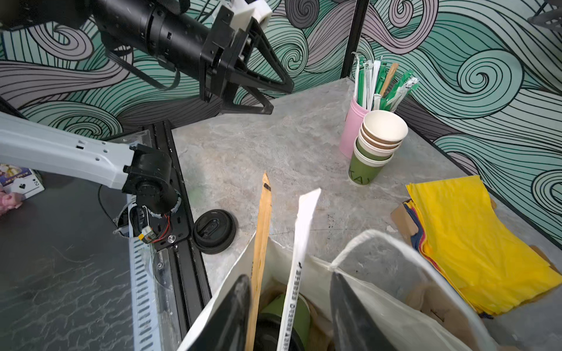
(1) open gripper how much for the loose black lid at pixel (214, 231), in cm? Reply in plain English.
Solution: From the image, the width of the loose black lid at pixel (214, 231) is estimated at 8.8cm.
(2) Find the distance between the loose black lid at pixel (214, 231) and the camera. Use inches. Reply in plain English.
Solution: From where the picture was taken, the loose black lid at pixel (214, 231) is about 16.3in away.
